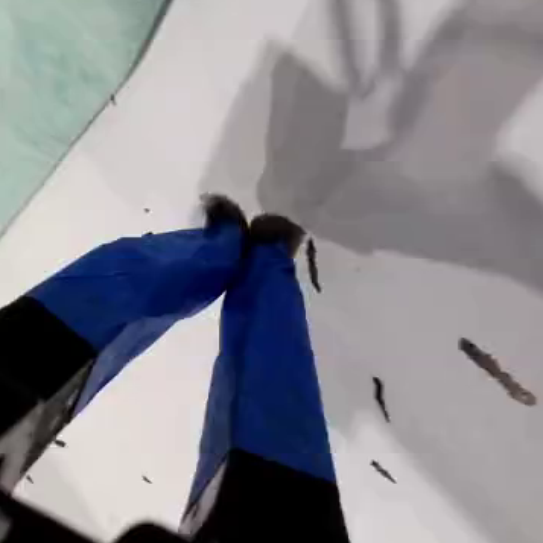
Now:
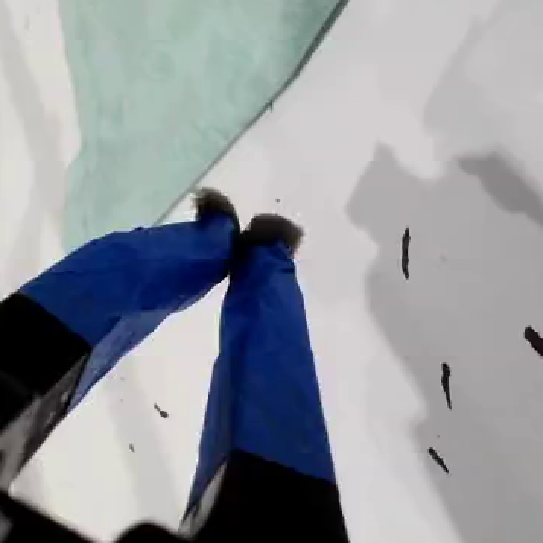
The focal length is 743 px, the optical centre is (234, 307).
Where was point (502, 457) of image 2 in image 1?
[452, 467]
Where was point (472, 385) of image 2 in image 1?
[409, 398]
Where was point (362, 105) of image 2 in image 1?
[228, 102]
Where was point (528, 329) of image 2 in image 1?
[463, 340]
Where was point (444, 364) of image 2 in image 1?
[376, 378]
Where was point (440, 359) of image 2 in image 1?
[371, 373]
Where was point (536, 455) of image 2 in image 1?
[489, 464]
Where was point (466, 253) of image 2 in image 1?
[379, 262]
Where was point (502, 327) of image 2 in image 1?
[435, 338]
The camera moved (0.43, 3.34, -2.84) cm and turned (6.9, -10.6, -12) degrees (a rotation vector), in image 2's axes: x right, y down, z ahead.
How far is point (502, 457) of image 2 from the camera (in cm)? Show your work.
Same point in image 1: (452, 467)
Lens distortion: small
With the camera's turn undone = (452, 467) rotated by (-6.9, 10.6, 12) degrees = (569, 642)
Disparity in y = 642 − 457 = 185 px
Pixels from centre = 642 − 307 = 335 px
Depth = (focal length × move down − pixels from centre × move ahead) ÷ disparity = (743 × 3.34 − 335 × (-2.84)) ÷ 185 = (2481.62 − (-951.4)) ÷ 185 = 3433.02 ÷ 185 = 18.6 cm
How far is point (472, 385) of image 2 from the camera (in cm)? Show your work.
Same point in image 1: (409, 398)
Lens distortion: small
With the camera's turn undone = (409, 398) rotated by (-6.9, 10.6, 12) degrees = (533, 552)
Disparity in y = 552 − 385 = 167 px
Pixels from centre = 552 − 307 = 245 px
Depth = (focal length × move down − pixels from centre × move ahead) ÷ disparity = (743 × 3.34 − 245 × (-2.84)) ÷ 167 = (2481.62 − (-695.8)) ÷ 167 = 3177.42 ÷ 167 = 19.0 cm
